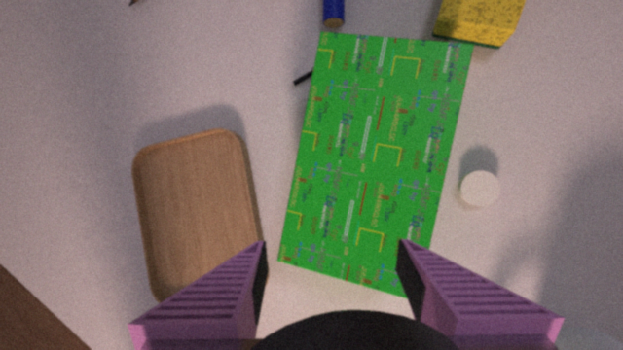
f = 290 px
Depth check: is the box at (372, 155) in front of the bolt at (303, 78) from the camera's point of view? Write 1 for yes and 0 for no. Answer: 1
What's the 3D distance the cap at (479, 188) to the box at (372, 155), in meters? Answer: About 0.117 meters
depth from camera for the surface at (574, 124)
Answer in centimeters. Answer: About 24.3 centimeters
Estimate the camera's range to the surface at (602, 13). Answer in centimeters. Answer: About 23.8 centimeters
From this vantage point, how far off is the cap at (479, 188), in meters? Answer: About 0.251 meters
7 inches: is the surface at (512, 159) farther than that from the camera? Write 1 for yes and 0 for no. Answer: 1
